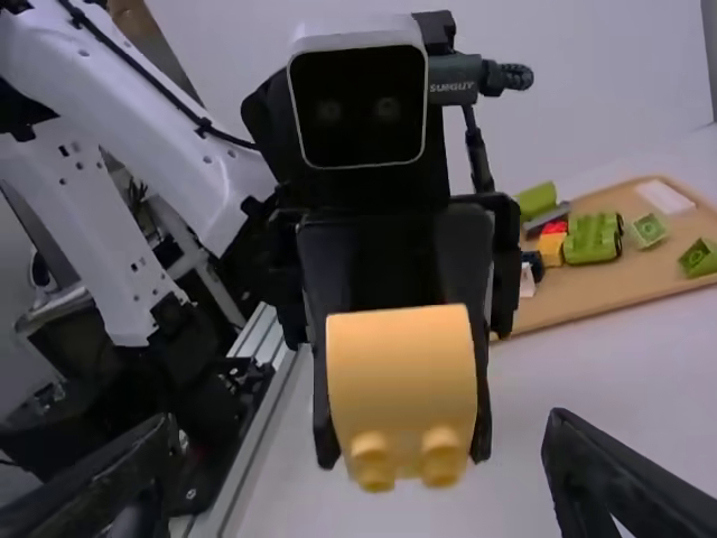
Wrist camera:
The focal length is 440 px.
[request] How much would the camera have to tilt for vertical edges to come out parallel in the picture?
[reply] 22 degrees.
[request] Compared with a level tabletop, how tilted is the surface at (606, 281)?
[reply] 1 degree.
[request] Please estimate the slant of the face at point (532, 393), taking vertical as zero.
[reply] 90 degrees.
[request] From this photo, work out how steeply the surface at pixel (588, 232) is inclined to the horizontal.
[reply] 3 degrees.
